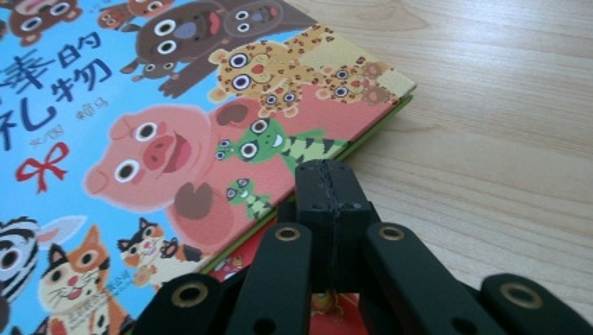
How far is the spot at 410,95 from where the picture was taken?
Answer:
Around 126 mm.
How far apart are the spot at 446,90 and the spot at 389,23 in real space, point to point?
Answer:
Approximately 53 mm.
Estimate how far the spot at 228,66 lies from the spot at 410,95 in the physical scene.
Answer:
Estimated: 89 mm.
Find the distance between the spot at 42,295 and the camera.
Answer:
Somewhere near 94 mm.
